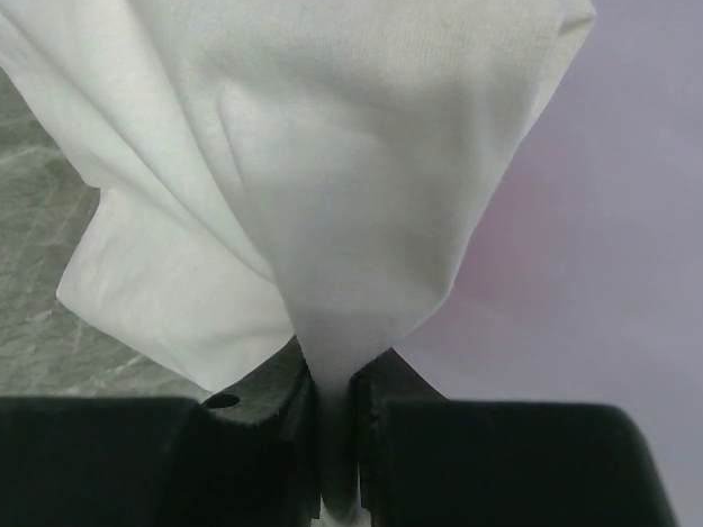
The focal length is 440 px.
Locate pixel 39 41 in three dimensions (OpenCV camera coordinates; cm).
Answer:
(-12.7, -9.1, 18.1)

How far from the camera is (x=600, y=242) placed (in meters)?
0.309

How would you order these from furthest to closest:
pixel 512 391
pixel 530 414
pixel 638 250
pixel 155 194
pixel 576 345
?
1. pixel 512 391
2. pixel 576 345
3. pixel 638 250
4. pixel 155 194
5. pixel 530 414

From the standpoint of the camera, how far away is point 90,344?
365mm

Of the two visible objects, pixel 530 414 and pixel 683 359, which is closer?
pixel 530 414

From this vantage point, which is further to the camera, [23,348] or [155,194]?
[23,348]

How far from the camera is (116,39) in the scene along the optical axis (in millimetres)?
170

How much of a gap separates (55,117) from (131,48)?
0.060 meters

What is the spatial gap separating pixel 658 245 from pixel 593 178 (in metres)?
0.066

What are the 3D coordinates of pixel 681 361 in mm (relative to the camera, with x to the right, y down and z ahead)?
(202, 60, 264)

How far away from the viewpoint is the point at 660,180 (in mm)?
276

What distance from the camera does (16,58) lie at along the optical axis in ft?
0.637

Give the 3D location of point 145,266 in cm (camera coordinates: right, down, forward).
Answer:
(-9.8, 0.2, 21.2)

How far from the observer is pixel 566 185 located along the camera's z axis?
33.2 centimetres

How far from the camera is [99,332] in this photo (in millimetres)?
367

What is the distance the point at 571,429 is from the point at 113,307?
23.1cm

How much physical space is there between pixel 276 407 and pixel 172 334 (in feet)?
0.515

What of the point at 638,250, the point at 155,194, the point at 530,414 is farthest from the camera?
the point at 638,250

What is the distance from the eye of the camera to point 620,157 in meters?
0.298

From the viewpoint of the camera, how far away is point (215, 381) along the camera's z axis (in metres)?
0.206

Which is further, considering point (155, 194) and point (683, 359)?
point (683, 359)

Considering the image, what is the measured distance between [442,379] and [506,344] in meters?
0.088

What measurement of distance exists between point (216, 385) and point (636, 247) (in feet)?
0.896
